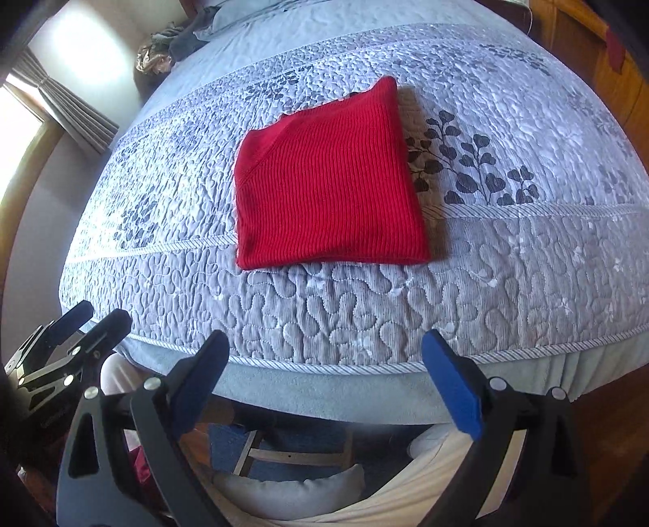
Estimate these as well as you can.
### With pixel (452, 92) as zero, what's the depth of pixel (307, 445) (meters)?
0.335 m

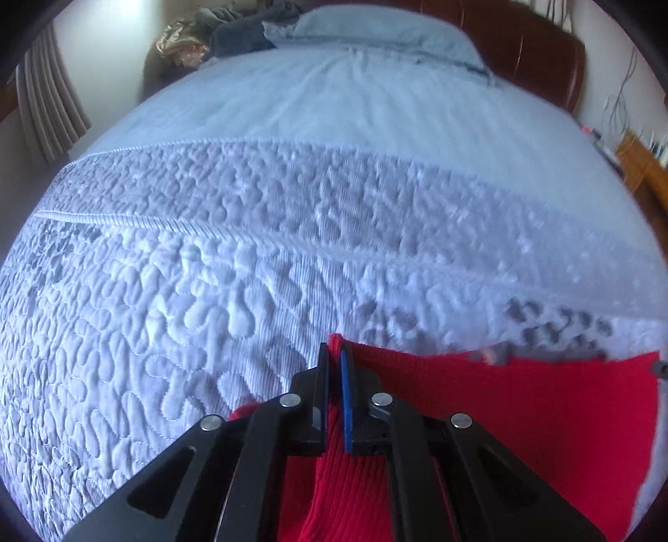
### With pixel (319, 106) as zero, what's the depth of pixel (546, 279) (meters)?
-0.138 m

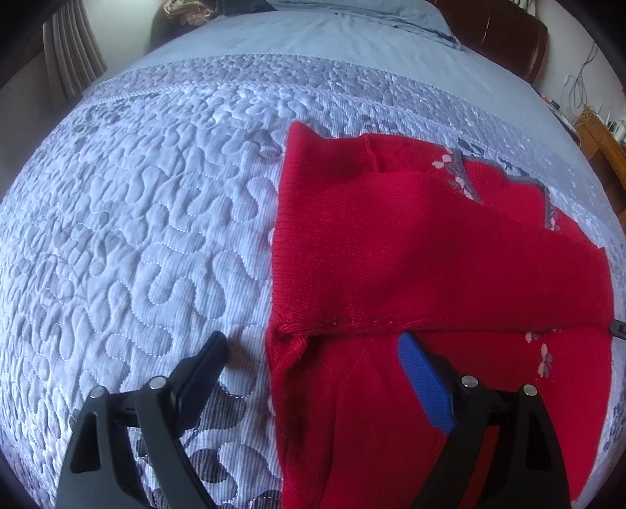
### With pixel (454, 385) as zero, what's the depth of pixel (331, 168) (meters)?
0.095 m

